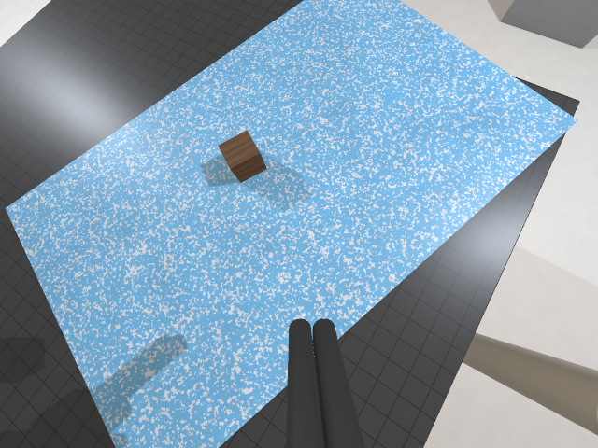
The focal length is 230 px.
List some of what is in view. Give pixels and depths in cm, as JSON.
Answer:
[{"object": "block", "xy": [242, 156], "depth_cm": 28.1}]

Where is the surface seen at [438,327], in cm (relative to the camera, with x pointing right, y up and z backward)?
(15.3, -11.3, -25.5)

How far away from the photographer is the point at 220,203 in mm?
312

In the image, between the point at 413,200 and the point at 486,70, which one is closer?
the point at 413,200

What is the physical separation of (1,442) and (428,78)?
69.5cm

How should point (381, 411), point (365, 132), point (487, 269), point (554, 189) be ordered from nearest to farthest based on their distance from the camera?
point (381, 411) < point (487, 269) < point (365, 132) < point (554, 189)

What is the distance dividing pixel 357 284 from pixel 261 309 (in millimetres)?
117

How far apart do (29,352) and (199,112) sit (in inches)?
14.86

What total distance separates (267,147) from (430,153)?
0.716 feet

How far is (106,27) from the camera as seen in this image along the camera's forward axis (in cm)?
41.7

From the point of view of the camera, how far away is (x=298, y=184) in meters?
0.310

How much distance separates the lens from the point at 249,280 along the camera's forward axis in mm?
283

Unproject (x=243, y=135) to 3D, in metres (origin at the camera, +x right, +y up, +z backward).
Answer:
(-0.069, 0.109, -0.288)

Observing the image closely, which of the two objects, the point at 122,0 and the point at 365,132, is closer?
the point at 365,132

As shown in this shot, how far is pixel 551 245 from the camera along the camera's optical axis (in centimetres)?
89.9

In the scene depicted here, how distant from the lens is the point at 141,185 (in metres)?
0.328

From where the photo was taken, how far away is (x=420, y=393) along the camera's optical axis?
0.241 m

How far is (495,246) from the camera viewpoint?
272mm
